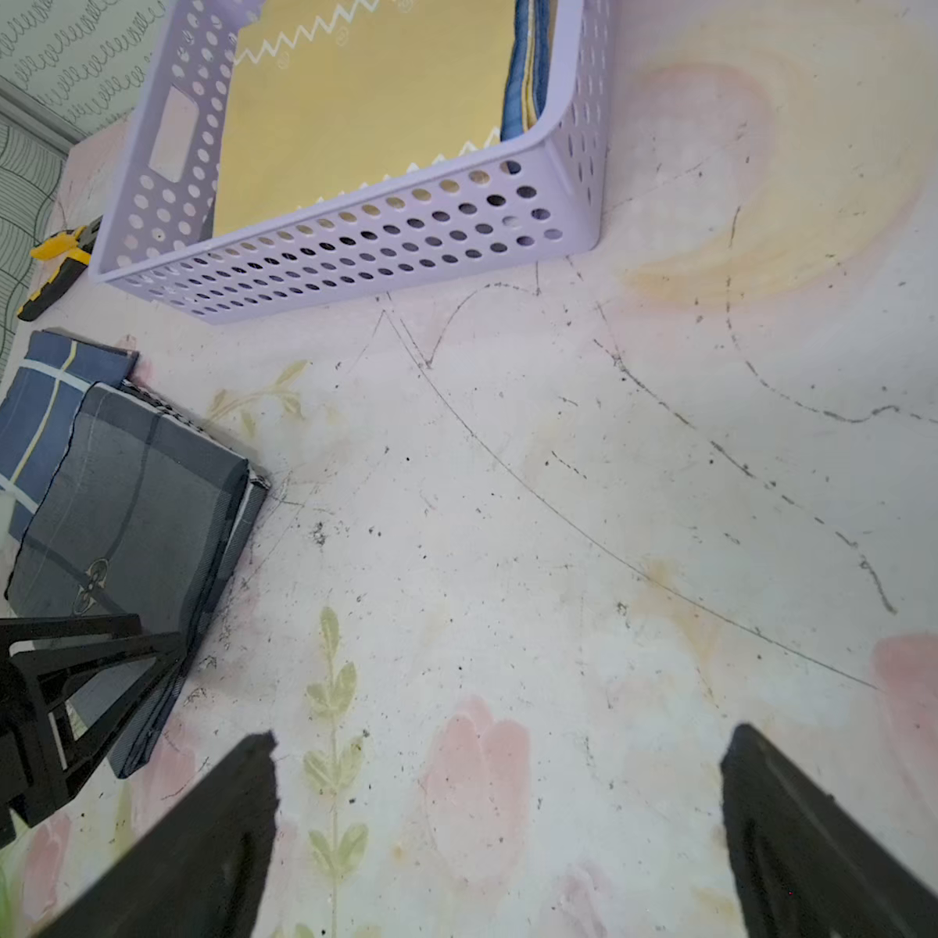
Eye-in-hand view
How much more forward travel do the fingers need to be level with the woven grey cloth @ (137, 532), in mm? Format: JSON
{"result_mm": 261}
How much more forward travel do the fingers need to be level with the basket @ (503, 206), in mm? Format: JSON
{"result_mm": 195}
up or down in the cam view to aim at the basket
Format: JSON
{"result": "up"}
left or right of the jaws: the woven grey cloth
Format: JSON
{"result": "left"}
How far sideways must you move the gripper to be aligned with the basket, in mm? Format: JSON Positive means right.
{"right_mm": 2}
